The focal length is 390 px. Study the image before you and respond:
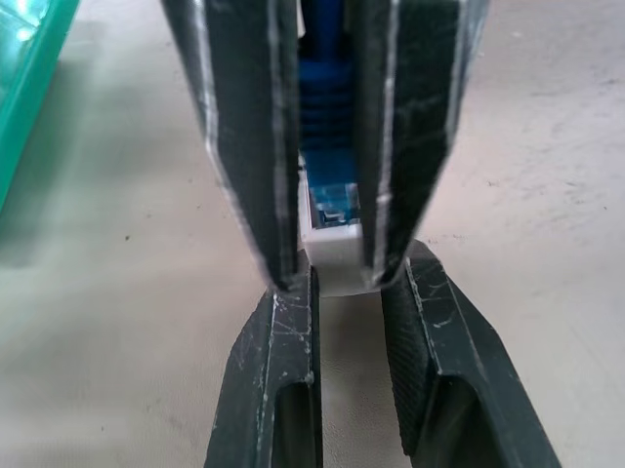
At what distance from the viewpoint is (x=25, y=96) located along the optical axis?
0.122 meters

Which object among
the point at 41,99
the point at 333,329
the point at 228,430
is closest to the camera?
the point at 228,430

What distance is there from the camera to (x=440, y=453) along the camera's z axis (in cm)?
6.3

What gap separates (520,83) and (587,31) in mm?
37

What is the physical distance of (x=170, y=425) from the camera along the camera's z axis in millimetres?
89

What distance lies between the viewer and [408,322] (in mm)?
67

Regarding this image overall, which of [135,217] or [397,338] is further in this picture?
[135,217]

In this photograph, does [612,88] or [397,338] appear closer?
[397,338]

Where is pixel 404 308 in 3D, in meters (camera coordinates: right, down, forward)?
(0.017, 0.013, 0.069)

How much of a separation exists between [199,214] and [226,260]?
0.018m

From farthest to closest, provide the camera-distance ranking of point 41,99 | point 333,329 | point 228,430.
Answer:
1. point 41,99
2. point 333,329
3. point 228,430

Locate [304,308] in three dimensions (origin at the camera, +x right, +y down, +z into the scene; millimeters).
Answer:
(-2, 13, 71)

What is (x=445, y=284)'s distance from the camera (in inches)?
2.81

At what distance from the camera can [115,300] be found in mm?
105

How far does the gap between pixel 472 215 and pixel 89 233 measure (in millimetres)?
112

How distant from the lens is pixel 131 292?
10.6cm

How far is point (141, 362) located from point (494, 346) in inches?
3.23

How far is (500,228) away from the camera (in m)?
0.101

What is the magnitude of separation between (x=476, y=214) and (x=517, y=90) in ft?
0.171

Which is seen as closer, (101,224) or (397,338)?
(397,338)

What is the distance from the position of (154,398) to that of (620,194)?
133mm

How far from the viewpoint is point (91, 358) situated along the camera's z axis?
99mm

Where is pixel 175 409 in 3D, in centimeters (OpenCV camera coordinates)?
(-3.2, 4.1, 9.0)
